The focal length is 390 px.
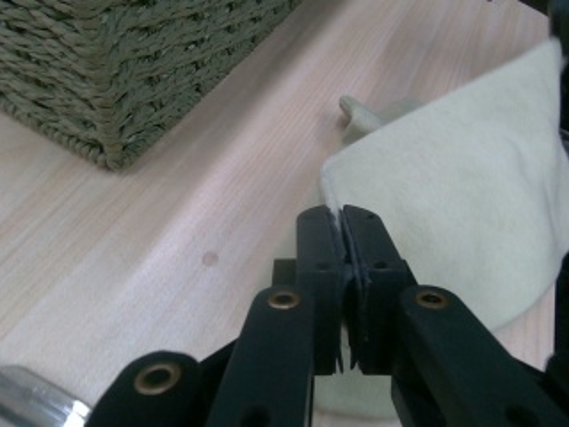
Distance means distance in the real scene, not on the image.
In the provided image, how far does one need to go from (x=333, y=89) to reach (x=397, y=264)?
0.169 m

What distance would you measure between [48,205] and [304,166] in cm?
10.9

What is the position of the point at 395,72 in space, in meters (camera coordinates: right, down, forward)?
(0.073, -0.093, 0.250)

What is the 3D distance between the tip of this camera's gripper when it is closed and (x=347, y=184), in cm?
2.6

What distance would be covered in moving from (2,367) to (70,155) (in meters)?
0.083

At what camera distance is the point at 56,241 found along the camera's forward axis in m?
0.142

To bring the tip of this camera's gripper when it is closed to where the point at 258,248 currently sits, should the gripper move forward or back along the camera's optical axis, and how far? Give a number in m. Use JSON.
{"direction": "forward", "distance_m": 0.047}

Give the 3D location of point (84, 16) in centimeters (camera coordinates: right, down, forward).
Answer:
(-5.4, -5.3, 10.6)

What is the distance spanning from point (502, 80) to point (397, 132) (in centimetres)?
5.7

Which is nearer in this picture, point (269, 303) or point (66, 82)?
point (269, 303)

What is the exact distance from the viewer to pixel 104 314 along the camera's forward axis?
133 mm

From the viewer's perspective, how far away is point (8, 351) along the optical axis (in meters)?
0.121

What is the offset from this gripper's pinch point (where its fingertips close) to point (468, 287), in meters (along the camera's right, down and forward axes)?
(0.050, 0.018, 0.019)

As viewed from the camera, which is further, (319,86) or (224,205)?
(319,86)

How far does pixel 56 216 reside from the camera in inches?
5.79

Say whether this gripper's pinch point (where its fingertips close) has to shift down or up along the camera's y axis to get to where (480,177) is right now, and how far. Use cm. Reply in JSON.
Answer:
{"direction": "up", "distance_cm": 2.1}

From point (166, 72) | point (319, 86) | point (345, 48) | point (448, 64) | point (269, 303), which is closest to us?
point (269, 303)

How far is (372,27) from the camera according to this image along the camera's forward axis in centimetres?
27.2

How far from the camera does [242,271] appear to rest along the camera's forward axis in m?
0.153

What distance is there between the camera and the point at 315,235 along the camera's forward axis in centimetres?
9.2

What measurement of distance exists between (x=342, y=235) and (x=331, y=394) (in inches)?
2.10

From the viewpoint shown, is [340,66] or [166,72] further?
[340,66]

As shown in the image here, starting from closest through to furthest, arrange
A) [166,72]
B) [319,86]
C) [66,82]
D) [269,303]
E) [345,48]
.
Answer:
[269,303], [66,82], [166,72], [319,86], [345,48]

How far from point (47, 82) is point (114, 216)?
2.05 inches

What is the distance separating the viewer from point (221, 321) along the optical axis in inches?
5.54

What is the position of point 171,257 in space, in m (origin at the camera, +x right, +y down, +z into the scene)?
(-0.043, 0.017, 0.149)

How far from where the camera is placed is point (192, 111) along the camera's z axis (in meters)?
0.189
